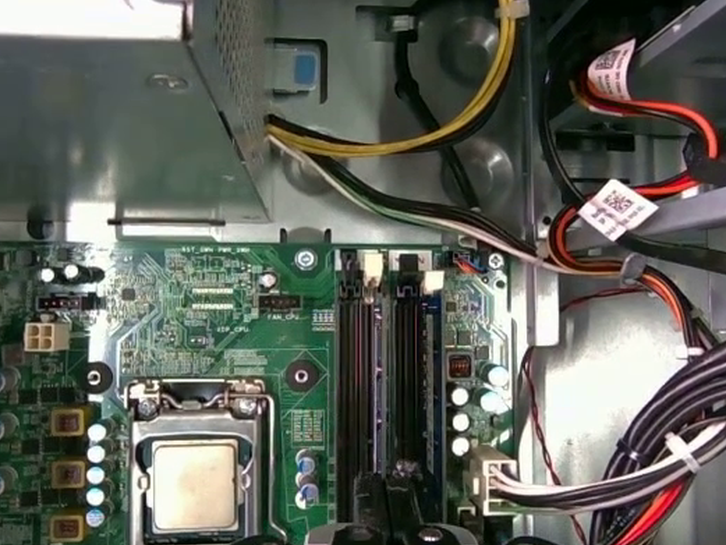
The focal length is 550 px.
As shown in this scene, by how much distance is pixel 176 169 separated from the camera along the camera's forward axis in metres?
0.131

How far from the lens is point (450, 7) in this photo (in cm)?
23.0

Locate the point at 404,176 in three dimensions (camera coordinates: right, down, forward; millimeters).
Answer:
(17, -38, 223)

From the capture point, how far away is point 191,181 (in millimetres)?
145

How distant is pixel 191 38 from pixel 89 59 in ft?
0.049

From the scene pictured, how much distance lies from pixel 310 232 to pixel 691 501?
19.9 centimetres

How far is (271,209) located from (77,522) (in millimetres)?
130

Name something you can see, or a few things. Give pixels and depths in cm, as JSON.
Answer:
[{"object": "motherboard", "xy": [186, 303], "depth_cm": 20.3}]

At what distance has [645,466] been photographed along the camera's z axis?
0.547ft

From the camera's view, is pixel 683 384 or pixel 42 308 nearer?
pixel 683 384

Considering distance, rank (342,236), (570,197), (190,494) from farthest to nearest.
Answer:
(342,236) > (190,494) > (570,197)

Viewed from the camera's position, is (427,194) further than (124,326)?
Yes

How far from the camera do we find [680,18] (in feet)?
0.480

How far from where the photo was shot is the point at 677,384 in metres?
0.167

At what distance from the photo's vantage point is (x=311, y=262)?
20.8 cm

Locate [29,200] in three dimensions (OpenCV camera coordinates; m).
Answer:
(-0.103, -0.022, 0.167)

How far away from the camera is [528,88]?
22.8 centimetres
